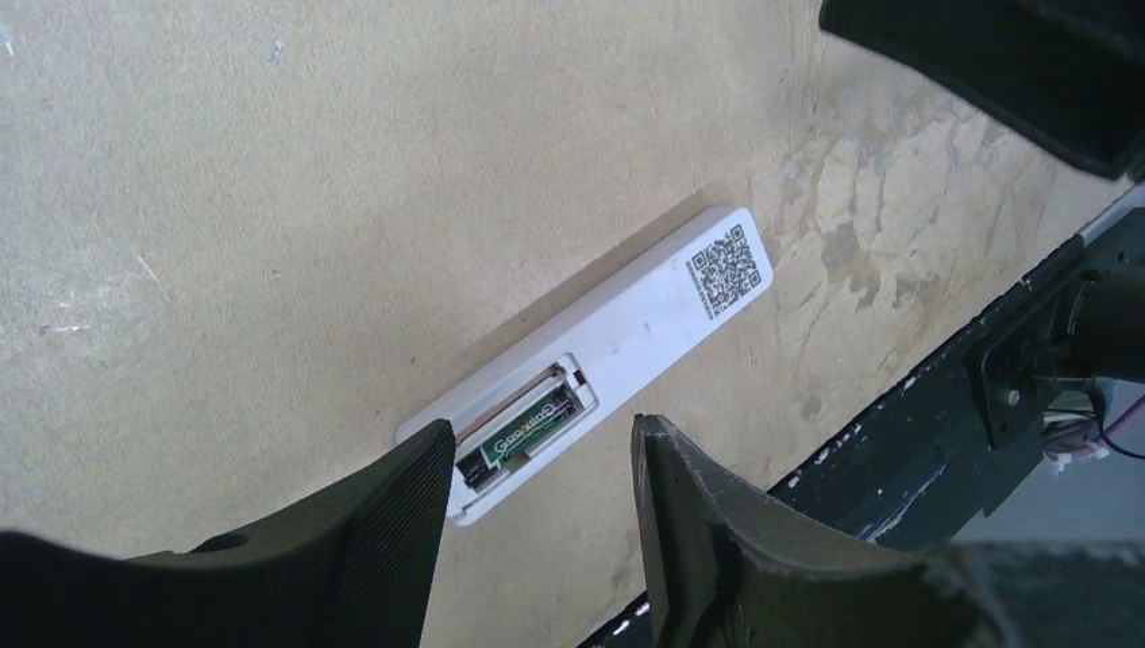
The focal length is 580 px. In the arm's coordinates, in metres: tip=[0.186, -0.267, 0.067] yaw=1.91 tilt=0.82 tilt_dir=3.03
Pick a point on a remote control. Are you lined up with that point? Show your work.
Remote control: pixel (635, 317)
Where the gripper would land if it went straight down: (501, 391)
Gap right in the picture ≈ 0.048 m
Gap up in the picture ≈ 0.021 m
Picture right, in the arm's axes = (cos(yaw), sin(yaw)) = (cos(1.91), sin(1.91)) = (-0.333, 0.943)
Picture up, in the arm's axes = (-sin(yaw), cos(yaw)) = (-0.943, -0.333)
Move = gap right · picture right + gap up · picture up = 0.048 · (-0.333, 0.943) + 0.021 · (-0.943, -0.333) = (-0.036, 0.038) m
Target = tip + move = (0.186, -0.267) + (-0.036, 0.038) = (0.150, -0.229) m
Length of the move = √((-0.036)² + 0.038²) = 0.052 m
Lined up (within 0.02 m)? 0.052 ≥ 0.02, so no
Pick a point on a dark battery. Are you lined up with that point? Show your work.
Dark battery: pixel (520, 435)
Where the gripper would land if it went straight down: (501, 391)
Gap right in the picture ≈ 0.007 m
Gap up in the picture ≈ -0.015 m
Picture right, in the arm's axes = (cos(yaw), sin(yaw)) = (cos(1.91), sin(1.91)) = (-0.333, 0.943)
Picture up, in the arm's axes = (-sin(yaw), cos(yaw)) = (-0.943, -0.333)
Move = gap right · picture right + gap up · picture up = 0.007 · (-0.333, 0.943) + (-0.015) · (-0.943, -0.333) = (0.012, 0.012) m
Target = tip + move = (0.186, -0.267) + (0.012, 0.012) = (0.198, -0.255) m
Length of the move = √(0.012² + 0.012²) = 0.017 m
Lined up (within 0.02 m)? 0.017 < 0.02, so yes
